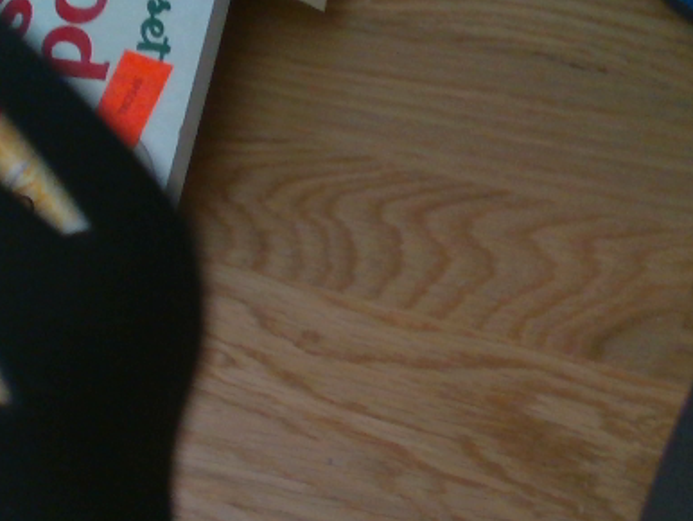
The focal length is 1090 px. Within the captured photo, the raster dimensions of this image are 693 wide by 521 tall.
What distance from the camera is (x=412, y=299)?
0.358 m

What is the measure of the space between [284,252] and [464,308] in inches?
2.49

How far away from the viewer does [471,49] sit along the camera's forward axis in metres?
0.379

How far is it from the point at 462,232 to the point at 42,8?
15.8 centimetres

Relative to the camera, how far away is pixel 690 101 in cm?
36.5

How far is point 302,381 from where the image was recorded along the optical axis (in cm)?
35.5

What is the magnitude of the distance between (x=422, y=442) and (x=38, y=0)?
19.3cm

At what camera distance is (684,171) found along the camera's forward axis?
358mm

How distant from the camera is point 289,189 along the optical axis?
0.373 meters

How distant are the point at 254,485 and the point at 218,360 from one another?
0.043 metres

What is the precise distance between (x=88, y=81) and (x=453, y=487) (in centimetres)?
17.5

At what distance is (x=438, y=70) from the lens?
14.89 inches

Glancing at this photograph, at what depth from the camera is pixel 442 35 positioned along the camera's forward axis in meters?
0.382

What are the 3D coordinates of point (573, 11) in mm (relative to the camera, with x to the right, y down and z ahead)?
(78, -85, 378)

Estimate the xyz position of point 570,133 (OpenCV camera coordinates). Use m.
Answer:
(0.075, -0.042, 0.367)

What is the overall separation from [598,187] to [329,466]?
0.416ft

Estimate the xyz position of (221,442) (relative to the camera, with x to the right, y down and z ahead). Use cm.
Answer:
(-4.1, 5.9, 35.3)

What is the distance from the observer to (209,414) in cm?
35.6
